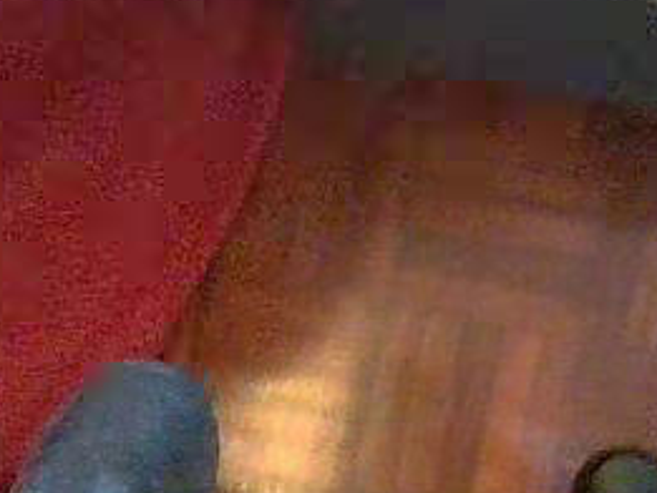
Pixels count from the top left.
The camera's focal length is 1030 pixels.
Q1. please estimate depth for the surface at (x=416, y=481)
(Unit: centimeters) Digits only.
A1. 66.1

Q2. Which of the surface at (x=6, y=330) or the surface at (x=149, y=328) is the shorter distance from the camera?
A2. surface at (x=6, y=330)

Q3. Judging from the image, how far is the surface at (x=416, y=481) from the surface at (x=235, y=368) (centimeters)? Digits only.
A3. 14.5

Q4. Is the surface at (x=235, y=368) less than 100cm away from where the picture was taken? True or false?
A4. true

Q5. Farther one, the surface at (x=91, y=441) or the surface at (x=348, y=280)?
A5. surface at (x=348, y=280)

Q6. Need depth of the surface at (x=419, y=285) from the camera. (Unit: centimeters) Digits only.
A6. 67.7

